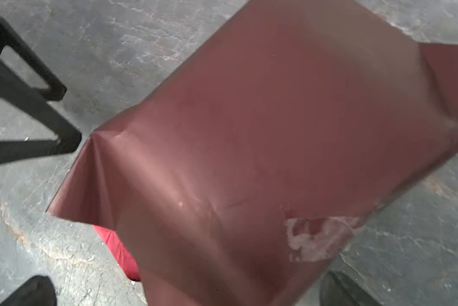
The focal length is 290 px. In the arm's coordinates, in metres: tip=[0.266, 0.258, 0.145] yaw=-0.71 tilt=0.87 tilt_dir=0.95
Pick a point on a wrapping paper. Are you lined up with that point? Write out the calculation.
Wrapping paper: at (236, 177)
Spot straight below the gripper: (200, 275)
Error right in the image: about 0.020 m
Error up in the image: about 0.045 m
Image right, in the arm's axes = (cos(yaw), sin(yaw)) = (cos(-0.71), sin(-0.71)) = (0.758, -0.652)
Image up, in the arm's axes = (-sin(yaw), cos(yaw)) = (0.652, 0.758)
Move = error right * image right + error up * image up = 0.020 * (0.758, -0.652) + 0.045 * (0.652, 0.758) = (0.044, 0.021) m
New position = tip + move = (0.266, 0.258) + (0.044, 0.021) = (0.310, 0.279) m
Distance to move = sqrt(0.044^2 + 0.021^2) = 0.049 m
Lined up (within 0.02 m)? 0.049 >= 0.02, so no
